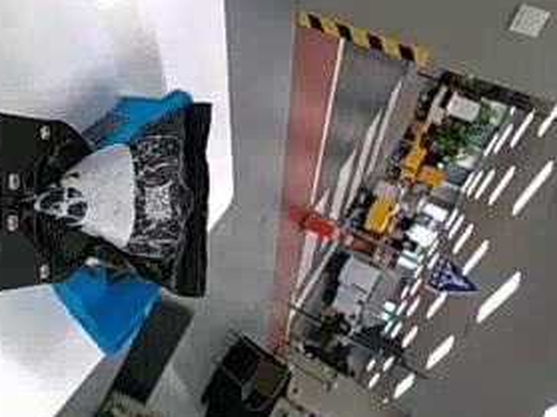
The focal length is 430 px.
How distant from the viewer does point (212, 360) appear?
4.428 meters

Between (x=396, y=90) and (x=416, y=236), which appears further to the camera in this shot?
(x=416, y=236)

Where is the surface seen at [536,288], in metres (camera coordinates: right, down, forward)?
(2.688, 0.839, 4.834)

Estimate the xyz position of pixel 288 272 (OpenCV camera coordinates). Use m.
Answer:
(0.111, 0.830, 5.689)

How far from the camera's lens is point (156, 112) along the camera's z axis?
0.441 meters

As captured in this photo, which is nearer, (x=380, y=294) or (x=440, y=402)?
(x=440, y=402)

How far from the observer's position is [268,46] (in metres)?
2.488

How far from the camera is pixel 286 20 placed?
2552 mm

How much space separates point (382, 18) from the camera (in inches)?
93.81

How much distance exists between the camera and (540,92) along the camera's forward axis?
7.406 feet

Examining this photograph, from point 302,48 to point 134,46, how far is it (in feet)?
8.734

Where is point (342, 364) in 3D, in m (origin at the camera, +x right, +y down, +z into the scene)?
(1.079, 2.702, 7.671)

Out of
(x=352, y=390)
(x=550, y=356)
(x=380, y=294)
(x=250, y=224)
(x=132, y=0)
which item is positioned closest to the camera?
(x=132, y=0)

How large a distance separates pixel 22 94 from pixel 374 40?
2410mm

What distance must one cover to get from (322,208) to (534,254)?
248.9 centimetres

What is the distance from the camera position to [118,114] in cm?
45.3

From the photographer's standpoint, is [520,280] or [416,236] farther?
[416,236]

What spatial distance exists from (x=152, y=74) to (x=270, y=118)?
2502mm

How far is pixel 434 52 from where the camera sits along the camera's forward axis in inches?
93.44

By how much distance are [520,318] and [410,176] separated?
4.924 meters

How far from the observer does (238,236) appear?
11.347ft

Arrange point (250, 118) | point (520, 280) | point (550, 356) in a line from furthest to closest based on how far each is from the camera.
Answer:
1. point (520, 280)
2. point (550, 356)
3. point (250, 118)

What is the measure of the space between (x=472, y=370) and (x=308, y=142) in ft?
10.939
